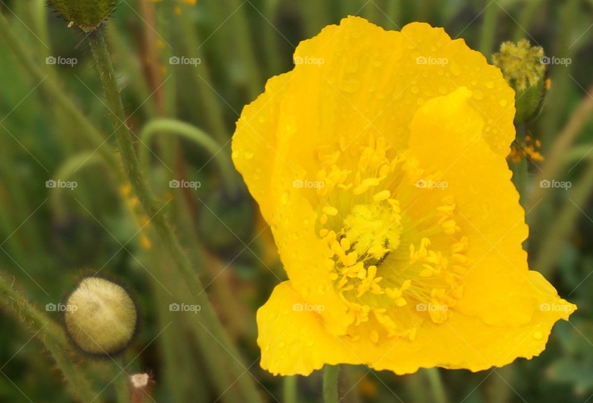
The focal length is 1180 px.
As the crow flies, the flower center at [389, 238] to the bright yellow petal at [401, 355] is 1.1 inches.
The depth at the flower center is 8.9 inches.
The segment joining the fuzzy seed pod at [100, 317] and the yellow flower at [391, 207] has a length of 2.4 inches.
The fuzzy seed pod at [100, 317] lies at roughly 8.2 inches from the camera.
From the lens, the bright yellow petal at [401, 355] is about 8.1 inches away.
Ranking the spot at [228, 314] and the spot at [517, 339] by depth, the farther comes out as the spot at [228, 314].
The distance between the lens and the yellow flower at [391, 207] is 9.2 inches.
Relative to the camera, the spot at [134, 310] sits at a depth of 8.4 inches.
